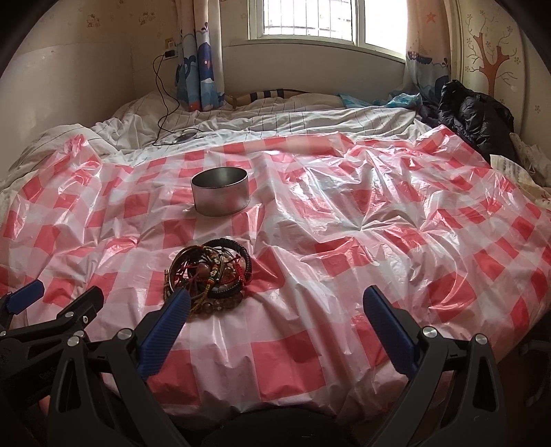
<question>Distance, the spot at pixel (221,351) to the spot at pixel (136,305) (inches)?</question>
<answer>Approx. 4.4 in.</answer>
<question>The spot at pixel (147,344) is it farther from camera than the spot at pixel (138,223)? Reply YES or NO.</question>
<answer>NO.</answer>
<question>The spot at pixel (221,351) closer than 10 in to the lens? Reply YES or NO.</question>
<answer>YES.</answer>
